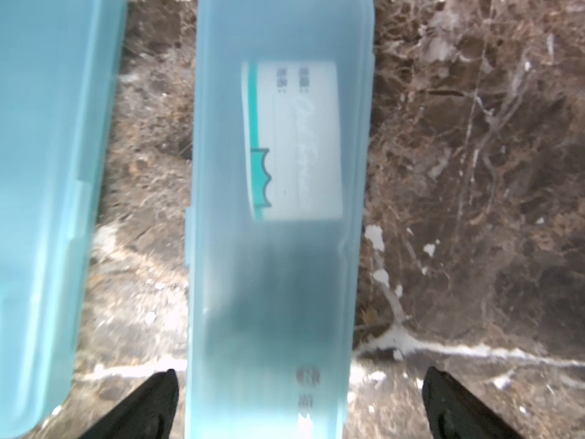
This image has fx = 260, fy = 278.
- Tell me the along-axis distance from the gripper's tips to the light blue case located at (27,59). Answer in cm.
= 6.0
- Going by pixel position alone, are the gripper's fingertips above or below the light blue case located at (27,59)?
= below
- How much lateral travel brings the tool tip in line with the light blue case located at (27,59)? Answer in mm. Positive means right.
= -112
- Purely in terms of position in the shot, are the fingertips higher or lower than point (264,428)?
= higher
